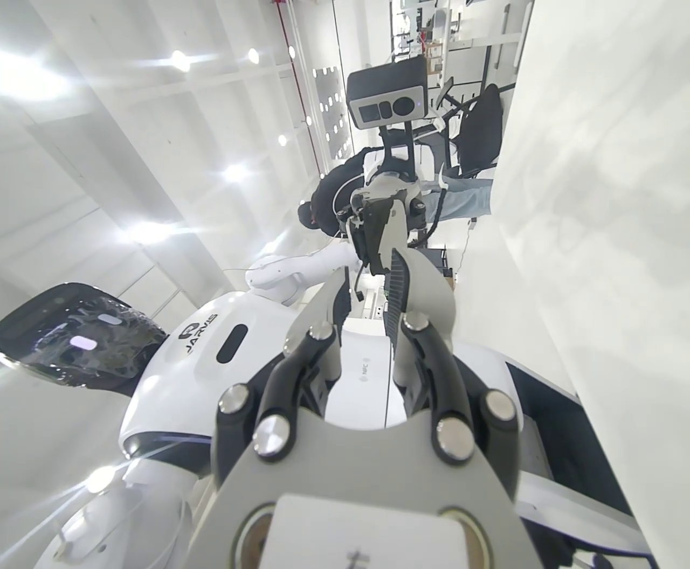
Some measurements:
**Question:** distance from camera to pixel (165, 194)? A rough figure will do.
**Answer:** 341 centimetres

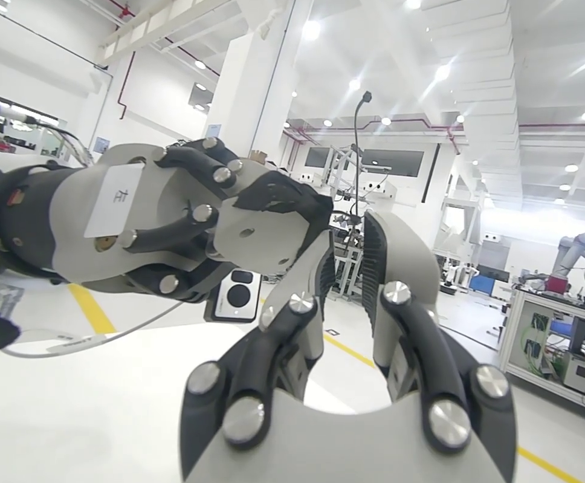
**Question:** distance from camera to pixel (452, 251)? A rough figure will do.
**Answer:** 549 centimetres

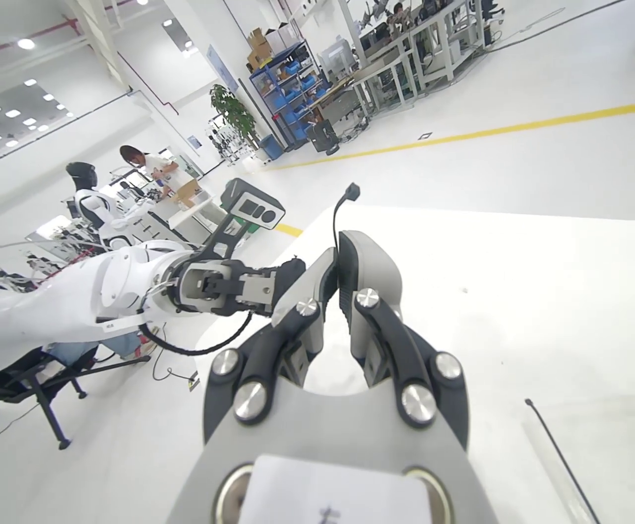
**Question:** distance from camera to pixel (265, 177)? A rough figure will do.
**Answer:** 466 centimetres

